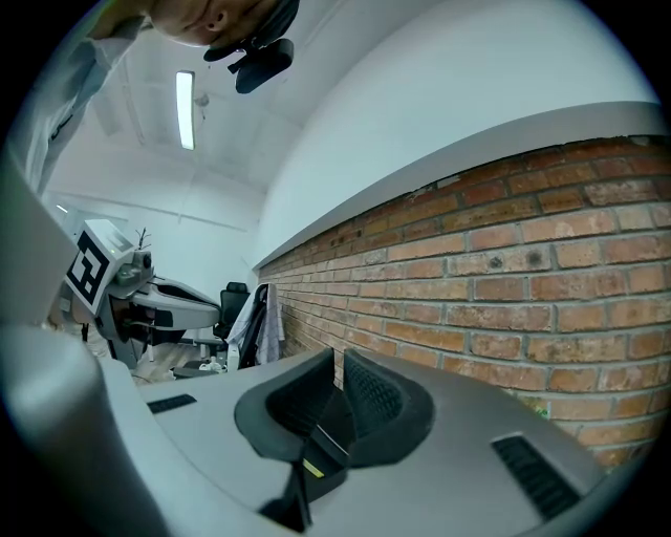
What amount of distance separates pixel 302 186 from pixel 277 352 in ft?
3.973

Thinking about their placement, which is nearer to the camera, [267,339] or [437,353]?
[437,353]

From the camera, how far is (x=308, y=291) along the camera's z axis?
3.095 feet

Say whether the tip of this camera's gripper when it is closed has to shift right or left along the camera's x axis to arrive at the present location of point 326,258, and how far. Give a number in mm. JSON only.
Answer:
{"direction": "left", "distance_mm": 49}

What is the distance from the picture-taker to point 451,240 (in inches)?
13.74

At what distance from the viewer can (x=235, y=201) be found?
2.732 metres

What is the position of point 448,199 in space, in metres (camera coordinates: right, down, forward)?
(0.309, -0.199, 0.363)

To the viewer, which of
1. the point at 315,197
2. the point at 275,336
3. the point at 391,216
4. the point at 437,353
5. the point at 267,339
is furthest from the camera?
the point at 275,336

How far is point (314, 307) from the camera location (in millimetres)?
859

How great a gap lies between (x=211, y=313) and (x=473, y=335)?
475mm

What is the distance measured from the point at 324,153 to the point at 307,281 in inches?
30.40

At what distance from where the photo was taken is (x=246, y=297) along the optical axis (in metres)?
2.641

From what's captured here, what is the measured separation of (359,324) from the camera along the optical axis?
564mm

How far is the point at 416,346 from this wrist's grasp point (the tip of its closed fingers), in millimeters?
378

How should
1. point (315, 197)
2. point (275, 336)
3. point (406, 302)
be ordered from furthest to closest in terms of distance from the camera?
point (275, 336), point (315, 197), point (406, 302)

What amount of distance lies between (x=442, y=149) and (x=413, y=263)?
30.1 cm

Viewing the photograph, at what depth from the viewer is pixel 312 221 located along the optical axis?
70.8cm

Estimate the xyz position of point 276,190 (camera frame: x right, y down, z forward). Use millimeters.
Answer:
(-843, -1123, 1967)

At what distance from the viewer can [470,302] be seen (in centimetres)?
29.2

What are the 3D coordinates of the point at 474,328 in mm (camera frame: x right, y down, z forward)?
(304, 127, 272)

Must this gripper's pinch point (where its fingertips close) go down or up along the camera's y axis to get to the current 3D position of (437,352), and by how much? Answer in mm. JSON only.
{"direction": "down", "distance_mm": 149}

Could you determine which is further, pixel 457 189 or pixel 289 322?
pixel 289 322

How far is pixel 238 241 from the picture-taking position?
2761mm

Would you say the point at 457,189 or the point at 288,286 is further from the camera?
the point at 288,286

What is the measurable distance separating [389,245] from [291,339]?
0.922 m

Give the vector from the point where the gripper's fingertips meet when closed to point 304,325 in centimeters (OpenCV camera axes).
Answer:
(-19.0, 27.7, 81.1)

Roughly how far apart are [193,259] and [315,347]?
9.493 feet
